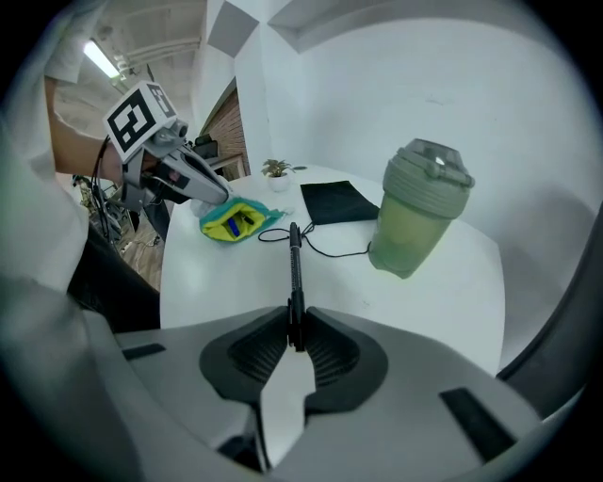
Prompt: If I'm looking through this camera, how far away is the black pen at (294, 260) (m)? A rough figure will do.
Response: 0.14

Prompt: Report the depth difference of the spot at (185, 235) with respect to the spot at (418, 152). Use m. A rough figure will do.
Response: 0.16

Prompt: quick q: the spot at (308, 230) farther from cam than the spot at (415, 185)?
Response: Yes

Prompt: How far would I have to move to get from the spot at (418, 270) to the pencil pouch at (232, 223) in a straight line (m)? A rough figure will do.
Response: 0.29

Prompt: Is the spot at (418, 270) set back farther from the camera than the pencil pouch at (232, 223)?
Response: No

